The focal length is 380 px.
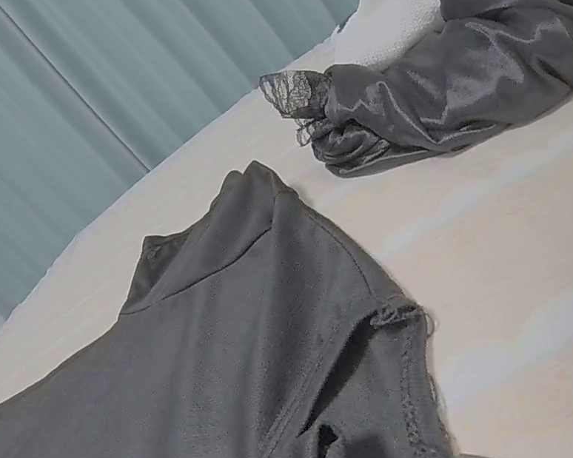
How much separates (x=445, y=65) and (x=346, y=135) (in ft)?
0.24

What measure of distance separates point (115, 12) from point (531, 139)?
162.6cm

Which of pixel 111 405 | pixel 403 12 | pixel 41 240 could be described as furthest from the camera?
pixel 41 240

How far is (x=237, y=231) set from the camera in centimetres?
26.9

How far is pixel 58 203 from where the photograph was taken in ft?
5.78

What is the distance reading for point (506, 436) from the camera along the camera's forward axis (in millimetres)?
80

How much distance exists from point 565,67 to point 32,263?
7.984 feet

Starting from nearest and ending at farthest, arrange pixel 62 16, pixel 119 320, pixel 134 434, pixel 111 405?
pixel 134 434 → pixel 111 405 → pixel 119 320 → pixel 62 16

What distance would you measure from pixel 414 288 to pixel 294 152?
0.25 m

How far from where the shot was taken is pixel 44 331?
50.4cm

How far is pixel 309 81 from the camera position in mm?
270

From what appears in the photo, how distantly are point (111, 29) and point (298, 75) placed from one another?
1474mm

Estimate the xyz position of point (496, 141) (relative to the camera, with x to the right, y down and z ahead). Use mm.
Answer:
(105, -45, 179)

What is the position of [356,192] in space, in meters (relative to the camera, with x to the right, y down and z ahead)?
(0.042, -0.022, 0.229)

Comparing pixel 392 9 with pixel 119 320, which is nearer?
pixel 392 9

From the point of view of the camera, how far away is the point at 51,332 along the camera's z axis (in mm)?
473

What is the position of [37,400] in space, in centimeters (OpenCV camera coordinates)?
(-23.6, 15.7, 29.8)

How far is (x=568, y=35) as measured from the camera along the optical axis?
0.487 ft

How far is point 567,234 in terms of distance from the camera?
114mm

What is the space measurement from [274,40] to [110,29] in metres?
0.65

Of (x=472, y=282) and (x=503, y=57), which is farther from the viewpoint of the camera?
(x=503, y=57)

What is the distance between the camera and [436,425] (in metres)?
0.09

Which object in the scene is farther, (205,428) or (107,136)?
(107,136)
